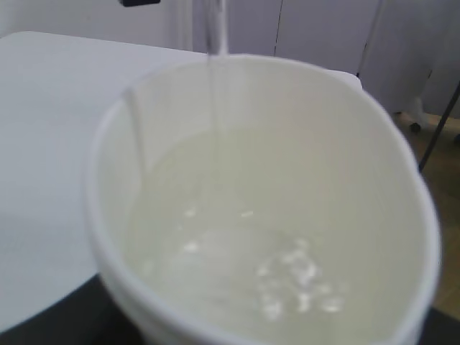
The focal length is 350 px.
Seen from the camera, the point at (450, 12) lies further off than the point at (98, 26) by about 75.1 cm.
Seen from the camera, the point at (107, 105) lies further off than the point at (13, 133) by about 6.2 cm.
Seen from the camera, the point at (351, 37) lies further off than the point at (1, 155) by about 126.3 cm.
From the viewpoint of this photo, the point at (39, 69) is 50.0 cm away.
